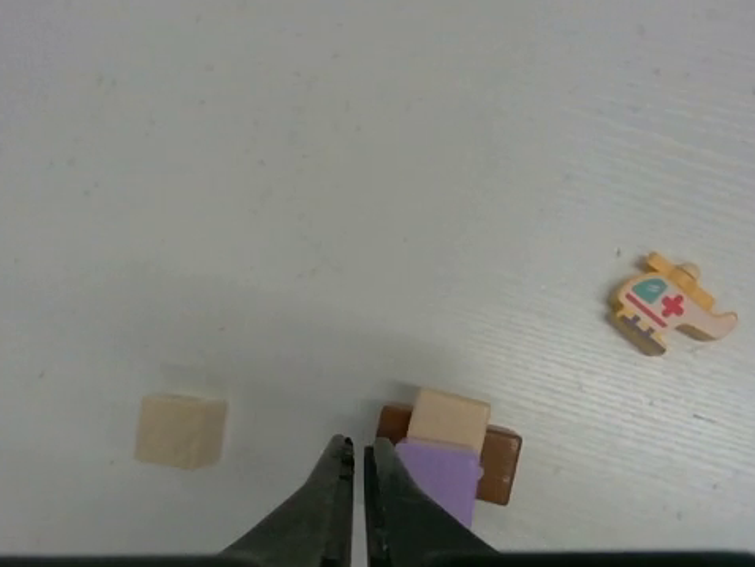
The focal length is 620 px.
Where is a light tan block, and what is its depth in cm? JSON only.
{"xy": [179, 434], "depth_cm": 27.5}
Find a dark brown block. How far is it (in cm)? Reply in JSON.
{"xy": [500, 455], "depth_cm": 25.5}
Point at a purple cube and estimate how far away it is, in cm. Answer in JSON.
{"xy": [443, 471], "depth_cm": 22.7}
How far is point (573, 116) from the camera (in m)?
0.287
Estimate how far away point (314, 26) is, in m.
0.308
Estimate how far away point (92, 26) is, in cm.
32.6
